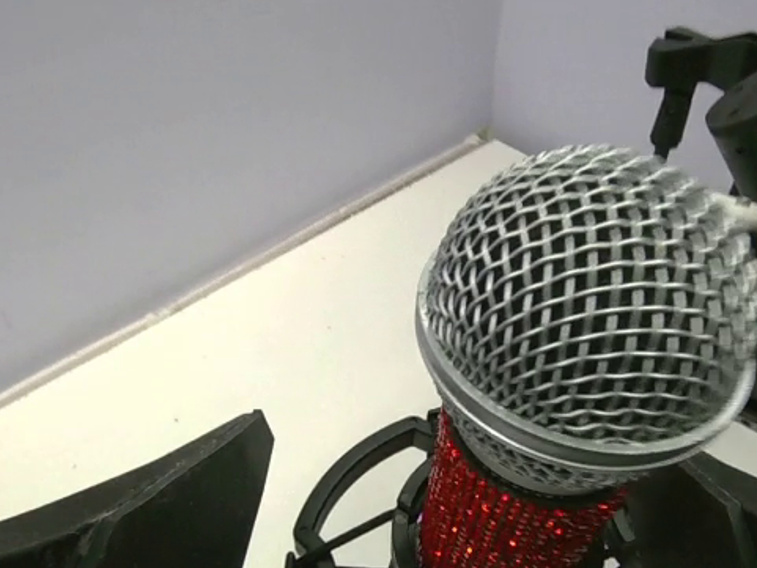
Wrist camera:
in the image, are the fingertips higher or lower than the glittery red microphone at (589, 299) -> In the image, the fingertips appear lower than the glittery red microphone at (589, 299).
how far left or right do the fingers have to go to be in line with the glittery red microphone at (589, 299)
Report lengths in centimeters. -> Looks like 2.2 cm to the right.
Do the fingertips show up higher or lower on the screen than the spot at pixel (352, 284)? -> In the photo, the fingertips appear lower than the spot at pixel (352, 284).
